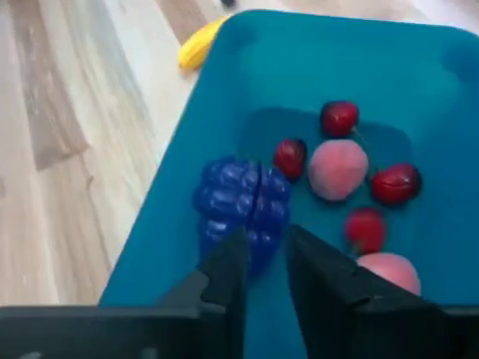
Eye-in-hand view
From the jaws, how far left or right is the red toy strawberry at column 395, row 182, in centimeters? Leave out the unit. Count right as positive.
+7.4
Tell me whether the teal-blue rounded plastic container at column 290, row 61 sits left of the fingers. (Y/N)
N
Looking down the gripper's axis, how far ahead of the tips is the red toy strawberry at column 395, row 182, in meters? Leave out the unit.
0.063
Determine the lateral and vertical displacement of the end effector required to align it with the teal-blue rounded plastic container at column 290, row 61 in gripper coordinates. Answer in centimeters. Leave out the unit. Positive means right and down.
+2.2, -5.5
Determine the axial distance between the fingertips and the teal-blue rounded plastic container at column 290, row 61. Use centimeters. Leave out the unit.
10.4
